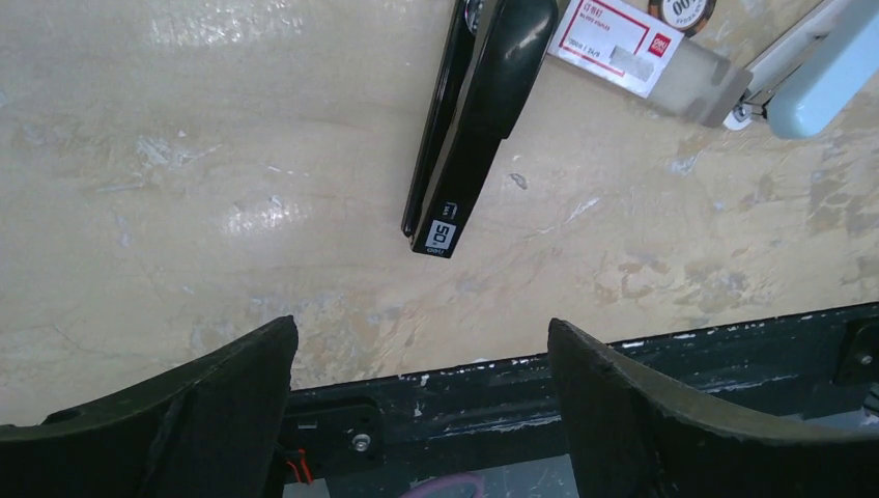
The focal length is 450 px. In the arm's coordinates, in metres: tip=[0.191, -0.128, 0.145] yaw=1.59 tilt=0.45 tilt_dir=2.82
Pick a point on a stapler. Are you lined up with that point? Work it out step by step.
Stapler: pixel (502, 30)
Where the gripper would land: (395, 201)
Error right in the image ≈ 0.042 m
Error up in the image ≈ 0.091 m
Image right, in the arm's axes = (cos(yaw), sin(yaw)) = (cos(1.59), sin(1.59)) = (-0.019, 1.000)
Image up, in the arm's axes = (-sin(yaw), cos(yaw)) = (-1.000, -0.019)
Move = error right · image right + error up · image up = 0.042 · (-0.019, 1.000) + 0.091 · (-1.000, -0.019) = (-0.092, 0.040) m
Goal = tip + move = (0.191, -0.128) + (-0.092, 0.040) = (0.099, -0.088) m
Length of the move = √((-0.092)² + 0.040²) = 0.100 m
Lined up (within 0.02 m)? 0.100 ≥ 0.02, so no
